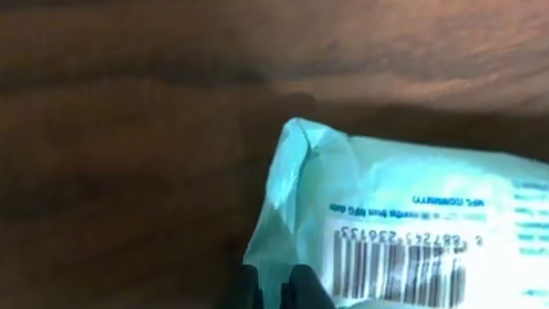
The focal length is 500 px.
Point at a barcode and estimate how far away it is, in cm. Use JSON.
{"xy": [412, 276], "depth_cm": 8.9}
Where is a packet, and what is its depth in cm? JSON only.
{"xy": [525, 276], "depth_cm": 9.1}
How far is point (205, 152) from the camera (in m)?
0.09
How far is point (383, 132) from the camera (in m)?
0.10
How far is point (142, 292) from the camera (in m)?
0.09
